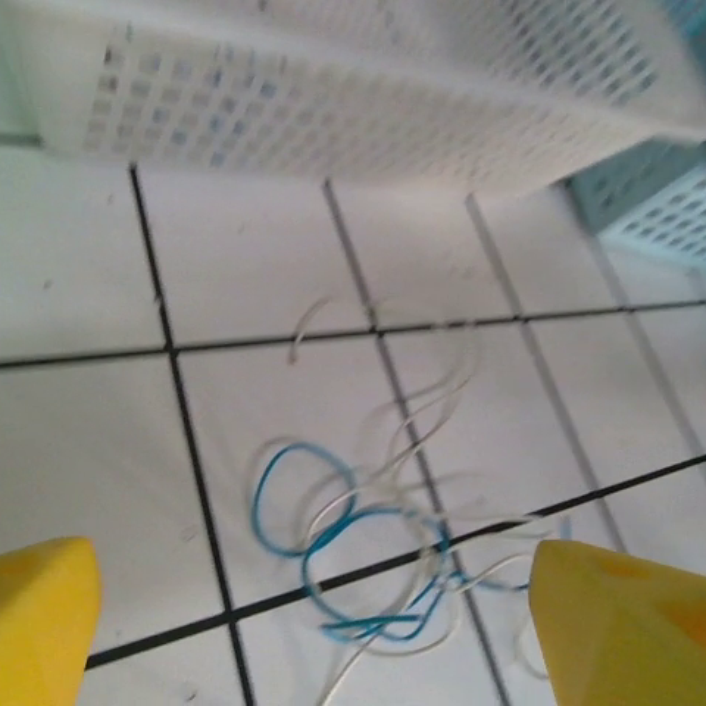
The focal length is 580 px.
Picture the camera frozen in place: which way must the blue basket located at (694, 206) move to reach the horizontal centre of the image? left
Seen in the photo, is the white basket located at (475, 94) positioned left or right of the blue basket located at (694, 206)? left
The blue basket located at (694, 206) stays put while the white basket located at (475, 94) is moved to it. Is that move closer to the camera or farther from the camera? farther
